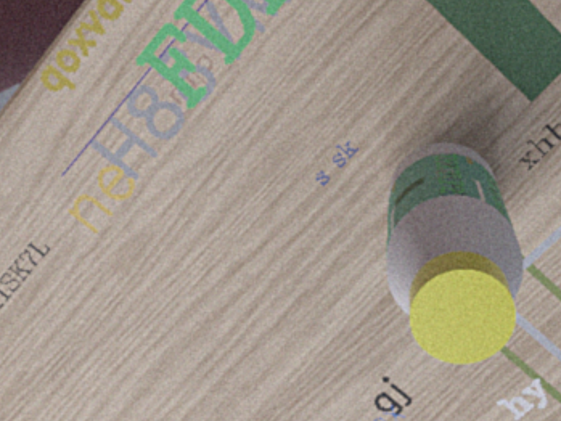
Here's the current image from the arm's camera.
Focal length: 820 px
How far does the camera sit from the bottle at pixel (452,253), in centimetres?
23.2 centimetres.
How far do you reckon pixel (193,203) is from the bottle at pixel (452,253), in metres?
0.136 metres.
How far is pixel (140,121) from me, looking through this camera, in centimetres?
32.9 centimetres.
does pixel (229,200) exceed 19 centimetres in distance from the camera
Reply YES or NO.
YES.
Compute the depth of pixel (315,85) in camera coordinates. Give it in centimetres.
31.4 centimetres.
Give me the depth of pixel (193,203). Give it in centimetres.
33.8 centimetres.
